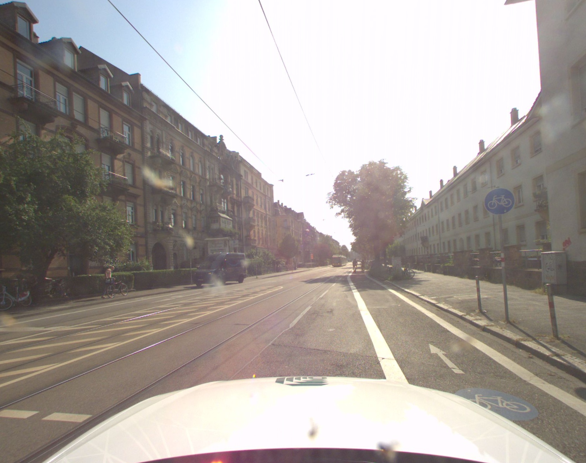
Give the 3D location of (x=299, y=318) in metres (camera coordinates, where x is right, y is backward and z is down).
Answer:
(0.16, -8.20, 2.29)

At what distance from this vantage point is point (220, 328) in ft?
24.1

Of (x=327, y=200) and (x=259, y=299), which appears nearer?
(x=259, y=299)

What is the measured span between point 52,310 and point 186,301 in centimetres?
526

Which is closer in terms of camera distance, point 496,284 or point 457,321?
point 457,321

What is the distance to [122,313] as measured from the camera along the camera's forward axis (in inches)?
426

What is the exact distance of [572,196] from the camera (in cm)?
917

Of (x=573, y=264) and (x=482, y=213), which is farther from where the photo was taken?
(x=482, y=213)

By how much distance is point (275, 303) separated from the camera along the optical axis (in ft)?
38.1

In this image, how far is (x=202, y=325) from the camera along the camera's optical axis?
25.6 ft

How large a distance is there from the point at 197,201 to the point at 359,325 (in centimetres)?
3657

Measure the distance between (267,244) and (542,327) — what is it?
209 feet

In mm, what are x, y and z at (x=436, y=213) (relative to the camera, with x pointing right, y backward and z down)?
(22803, -49967, -2654)

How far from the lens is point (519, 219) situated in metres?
24.2

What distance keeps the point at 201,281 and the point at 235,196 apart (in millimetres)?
30720

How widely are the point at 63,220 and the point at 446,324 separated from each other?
16.4 meters

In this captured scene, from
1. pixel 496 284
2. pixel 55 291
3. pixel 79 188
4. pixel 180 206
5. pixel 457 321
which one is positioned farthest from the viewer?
pixel 180 206

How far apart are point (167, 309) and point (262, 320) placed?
16.9 ft

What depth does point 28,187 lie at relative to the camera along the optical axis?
48.6 feet

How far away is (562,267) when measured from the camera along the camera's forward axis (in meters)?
9.32

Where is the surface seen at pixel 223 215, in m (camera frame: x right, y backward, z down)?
(-9.49, -43.50, -2.03)

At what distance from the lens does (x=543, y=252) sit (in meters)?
10.0

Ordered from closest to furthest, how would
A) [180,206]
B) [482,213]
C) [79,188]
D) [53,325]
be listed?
[53,325], [79,188], [482,213], [180,206]
